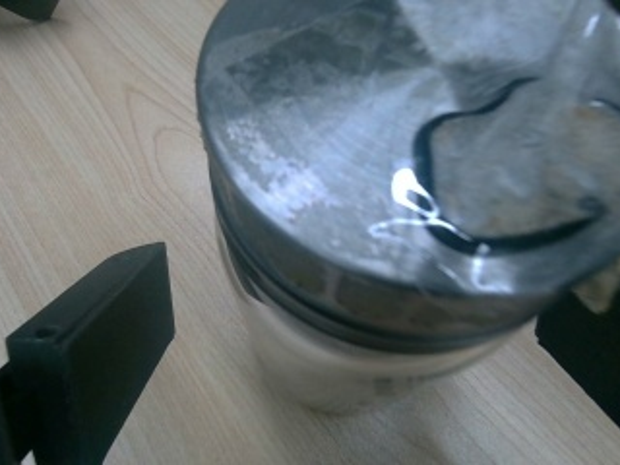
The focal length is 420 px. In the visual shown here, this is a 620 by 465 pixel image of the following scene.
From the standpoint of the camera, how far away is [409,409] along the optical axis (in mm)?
123

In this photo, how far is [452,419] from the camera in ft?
0.399

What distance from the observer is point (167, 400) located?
12.2cm

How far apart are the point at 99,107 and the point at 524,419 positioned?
0.191m

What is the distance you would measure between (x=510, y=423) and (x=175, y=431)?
3.78 inches

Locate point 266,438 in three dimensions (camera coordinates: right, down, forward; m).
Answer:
(-0.012, 0.058, 0.118)

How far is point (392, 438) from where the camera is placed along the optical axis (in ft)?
0.391

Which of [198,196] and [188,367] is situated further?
[198,196]

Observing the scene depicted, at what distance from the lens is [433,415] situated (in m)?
0.122

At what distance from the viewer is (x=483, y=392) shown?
0.409ft

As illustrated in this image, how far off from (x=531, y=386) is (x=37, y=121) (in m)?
0.204

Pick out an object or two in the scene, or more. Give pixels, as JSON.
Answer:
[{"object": "silver-lidded jar", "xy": [411, 223]}]

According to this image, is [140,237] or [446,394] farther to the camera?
[140,237]

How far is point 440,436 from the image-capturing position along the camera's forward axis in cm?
11.9

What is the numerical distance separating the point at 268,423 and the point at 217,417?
1.4cm

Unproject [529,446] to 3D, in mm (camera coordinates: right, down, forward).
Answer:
(63, 61, 118)

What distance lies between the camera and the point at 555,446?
11.9 centimetres
